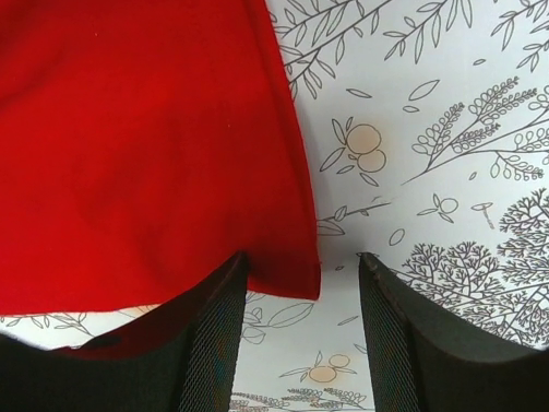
To center the gripper on the red cloth near (129,145), go left or right? Reply in plain English. -> It's left for the red cloth near (129,145).
How far forward of the tool tip is the red cloth near (129,145), along the tool axis? Reply in plain English. -> 1.8 cm from the fingertips.
